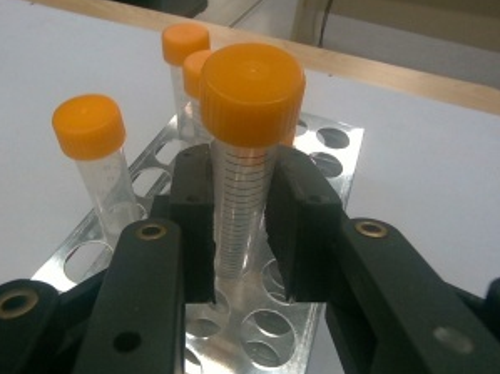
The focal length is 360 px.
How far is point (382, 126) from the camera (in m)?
0.326
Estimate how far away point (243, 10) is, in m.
2.261
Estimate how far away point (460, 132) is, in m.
0.324
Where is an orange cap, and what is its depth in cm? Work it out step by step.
Location: (87, 121)
Opposite edges: (57, 136), (120, 118)
Apparent span = √((120 - 57)² + (136 - 118)²) = 66 px
Actual span ≈ 1.9 cm
Depth = focal length × actual span / apparent span = 360 × 1.9 / 66 = 10.4 cm
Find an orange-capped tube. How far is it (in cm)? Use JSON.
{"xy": [251, 84], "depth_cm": 6.0}
